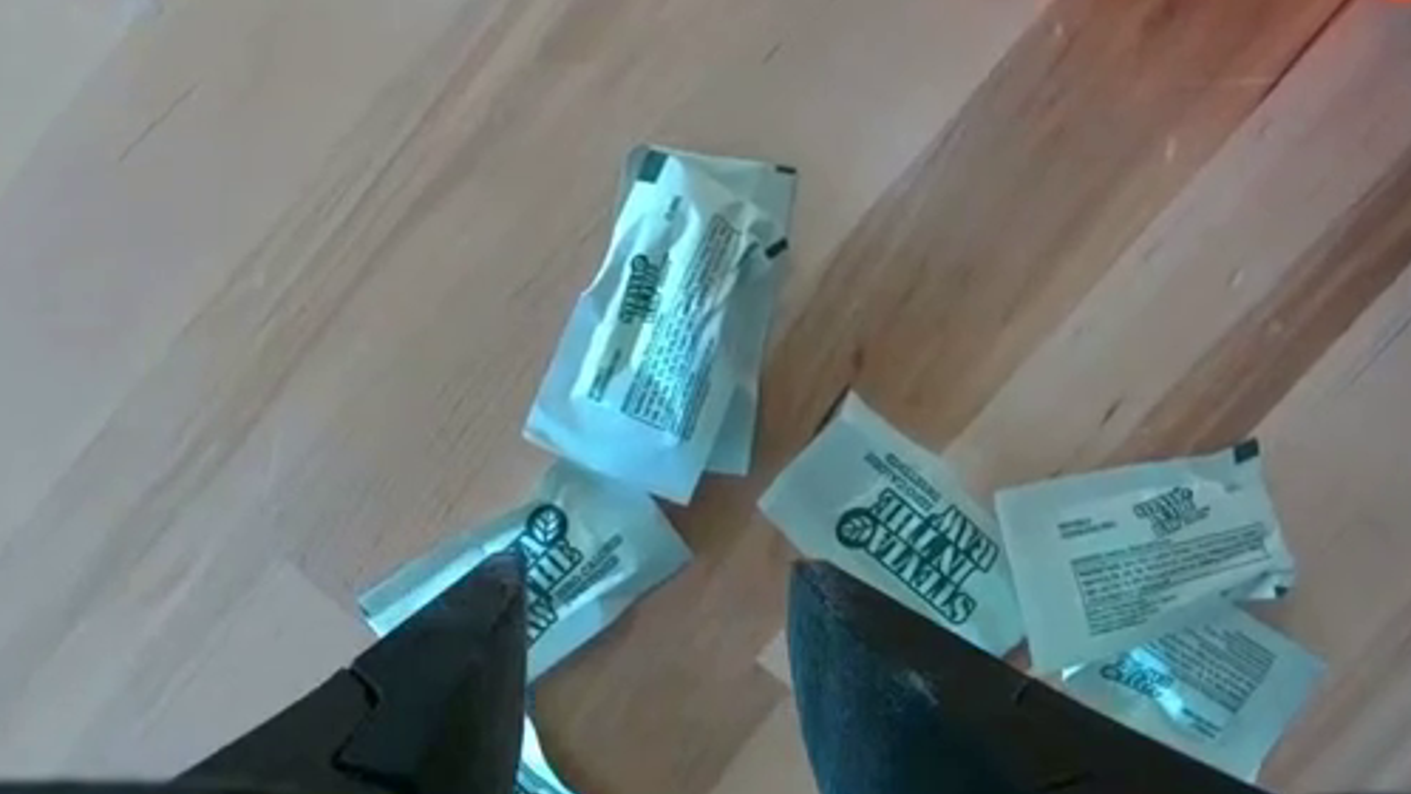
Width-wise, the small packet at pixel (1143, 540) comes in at 1.3 in.
